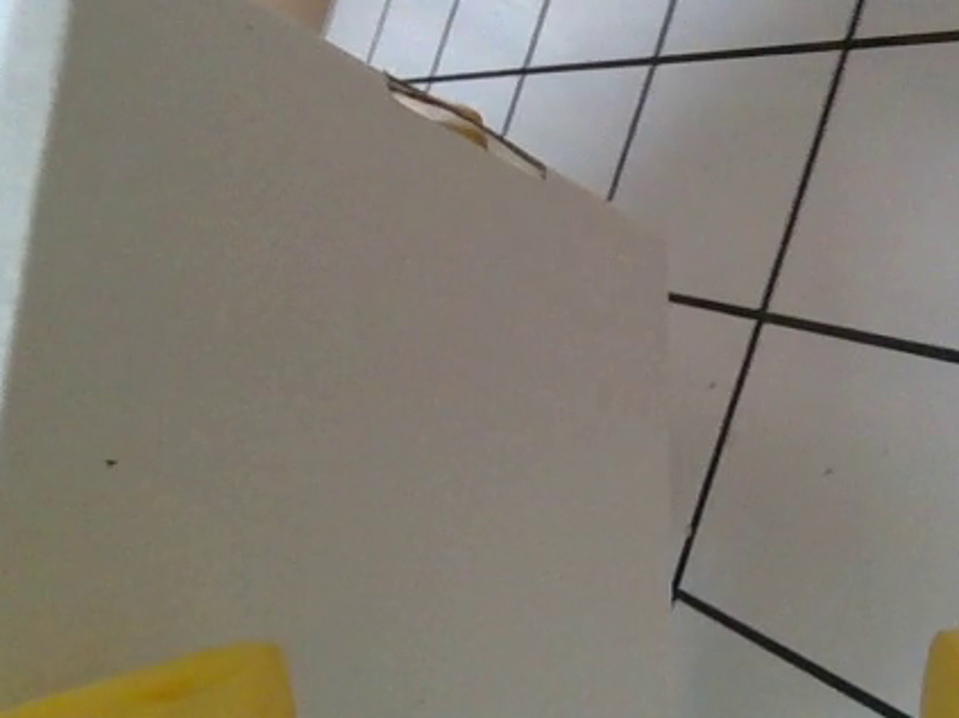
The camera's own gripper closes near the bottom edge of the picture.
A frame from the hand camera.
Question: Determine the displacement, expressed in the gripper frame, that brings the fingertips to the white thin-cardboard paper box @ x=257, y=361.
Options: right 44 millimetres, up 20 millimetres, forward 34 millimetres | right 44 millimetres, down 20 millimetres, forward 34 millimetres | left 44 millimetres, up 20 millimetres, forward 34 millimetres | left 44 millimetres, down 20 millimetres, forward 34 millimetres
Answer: left 44 millimetres, up 20 millimetres, forward 34 millimetres

